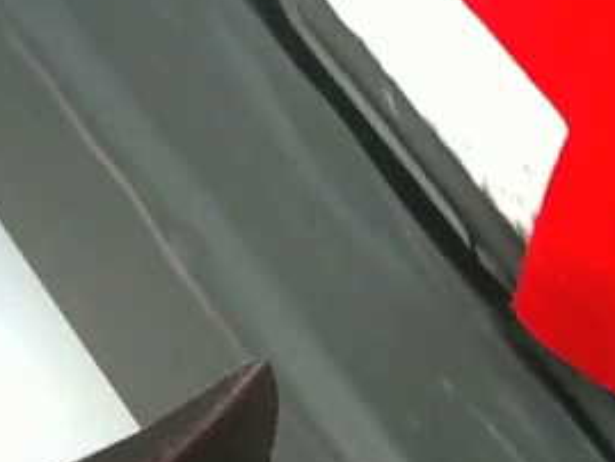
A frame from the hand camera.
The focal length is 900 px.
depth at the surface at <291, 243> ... 214 mm
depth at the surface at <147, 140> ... 240 mm
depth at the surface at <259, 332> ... 227 mm
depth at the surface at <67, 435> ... 294 mm
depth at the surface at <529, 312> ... 168 mm
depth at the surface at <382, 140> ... 191 mm
